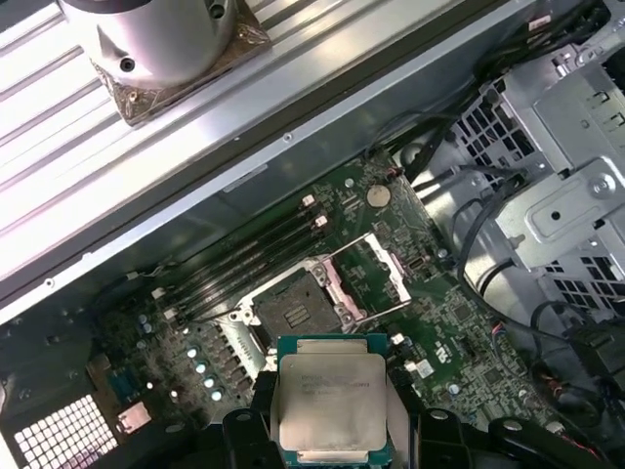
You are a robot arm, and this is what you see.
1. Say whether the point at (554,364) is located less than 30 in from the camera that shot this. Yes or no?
yes
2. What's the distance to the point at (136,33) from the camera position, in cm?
30.2 cm
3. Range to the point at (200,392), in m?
0.329 m
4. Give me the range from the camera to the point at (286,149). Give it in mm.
193 mm
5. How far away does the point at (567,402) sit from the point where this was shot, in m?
0.318 m
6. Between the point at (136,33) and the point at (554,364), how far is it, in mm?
433 mm
